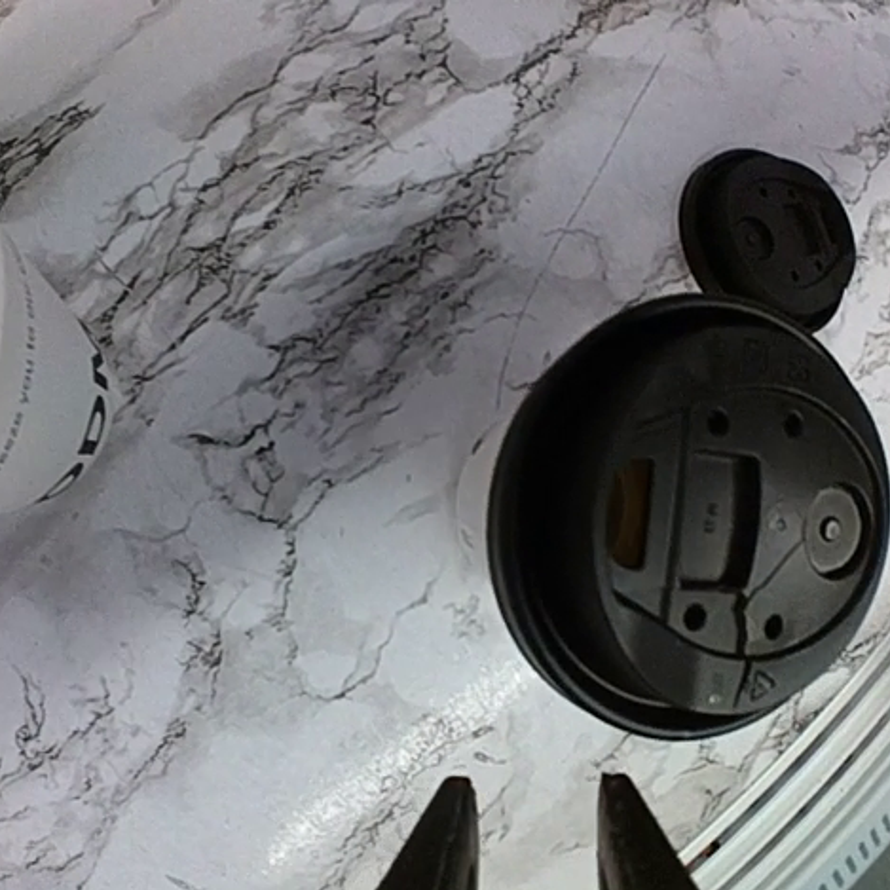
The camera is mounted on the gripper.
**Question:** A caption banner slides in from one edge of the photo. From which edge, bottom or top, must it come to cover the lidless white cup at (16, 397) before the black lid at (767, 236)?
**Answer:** bottom

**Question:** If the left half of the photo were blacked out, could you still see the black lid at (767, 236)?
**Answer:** yes

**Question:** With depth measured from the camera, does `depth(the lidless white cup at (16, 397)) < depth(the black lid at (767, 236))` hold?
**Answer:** yes

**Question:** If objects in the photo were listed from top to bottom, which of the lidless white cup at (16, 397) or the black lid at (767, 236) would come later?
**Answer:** the lidless white cup

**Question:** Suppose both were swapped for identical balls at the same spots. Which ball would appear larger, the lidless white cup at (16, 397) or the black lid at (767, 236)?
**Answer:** the lidless white cup

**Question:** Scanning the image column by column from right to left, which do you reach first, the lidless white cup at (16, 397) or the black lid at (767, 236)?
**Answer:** the black lid

